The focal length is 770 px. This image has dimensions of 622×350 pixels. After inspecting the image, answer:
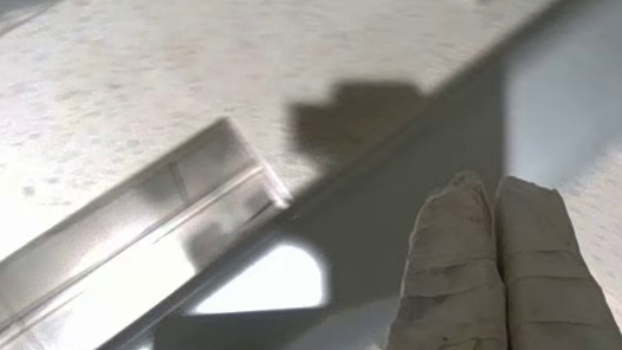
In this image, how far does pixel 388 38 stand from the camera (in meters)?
0.478

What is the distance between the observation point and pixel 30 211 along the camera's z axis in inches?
17.48

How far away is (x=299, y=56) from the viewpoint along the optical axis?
47.4 centimetres

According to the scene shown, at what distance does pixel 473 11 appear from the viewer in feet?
1.593

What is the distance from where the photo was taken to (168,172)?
458 mm

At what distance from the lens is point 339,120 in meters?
0.471

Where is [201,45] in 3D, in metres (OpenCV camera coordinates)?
(-0.060, -0.074, 0.468)

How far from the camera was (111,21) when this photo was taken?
464 millimetres

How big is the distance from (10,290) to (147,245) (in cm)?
7.6

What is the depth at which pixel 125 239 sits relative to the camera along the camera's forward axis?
456mm

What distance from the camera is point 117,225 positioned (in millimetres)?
454

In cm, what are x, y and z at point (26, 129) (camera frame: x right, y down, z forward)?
(-15.2, -2.3, 44.9)

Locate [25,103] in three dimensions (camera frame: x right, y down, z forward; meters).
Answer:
(-0.152, -0.038, 0.451)
